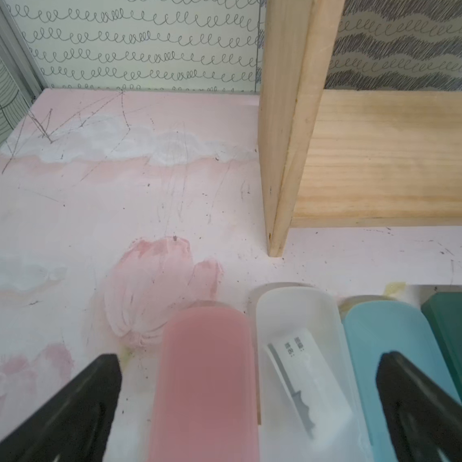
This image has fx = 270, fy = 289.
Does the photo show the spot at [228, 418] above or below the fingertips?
below
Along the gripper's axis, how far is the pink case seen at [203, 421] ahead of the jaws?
4.9 centimetres
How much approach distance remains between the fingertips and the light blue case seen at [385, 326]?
10.9 centimetres
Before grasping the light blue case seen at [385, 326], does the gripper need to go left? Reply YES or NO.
NO
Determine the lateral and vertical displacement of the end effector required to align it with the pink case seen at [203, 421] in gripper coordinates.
3.2 centimetres to the left, 12.2 centimetres down
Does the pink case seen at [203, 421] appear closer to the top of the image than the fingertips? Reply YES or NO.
NO
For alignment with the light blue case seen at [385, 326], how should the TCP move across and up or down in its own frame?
11.9 centimetres to the right, 10.2 centimetres down
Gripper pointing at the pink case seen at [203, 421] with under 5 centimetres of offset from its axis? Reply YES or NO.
NO
